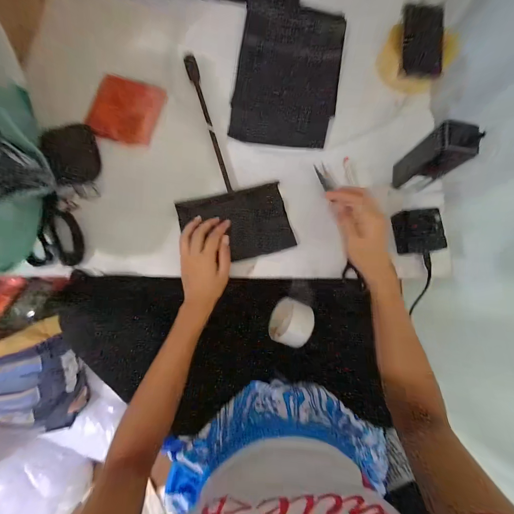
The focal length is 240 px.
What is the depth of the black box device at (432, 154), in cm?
40.1
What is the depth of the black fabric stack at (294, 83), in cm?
48.1
